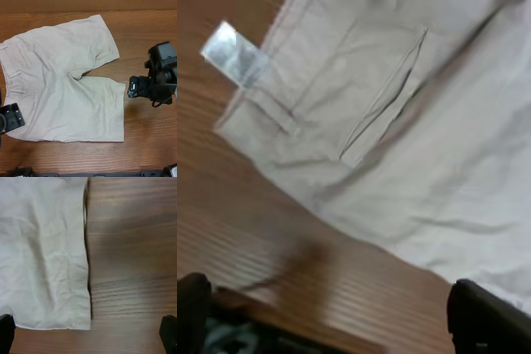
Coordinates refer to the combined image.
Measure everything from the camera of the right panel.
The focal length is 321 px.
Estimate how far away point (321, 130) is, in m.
0.303
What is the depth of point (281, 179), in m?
0.309
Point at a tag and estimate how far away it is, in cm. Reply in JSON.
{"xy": [234, 54], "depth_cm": 29.3}
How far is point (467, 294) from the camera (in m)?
0.085
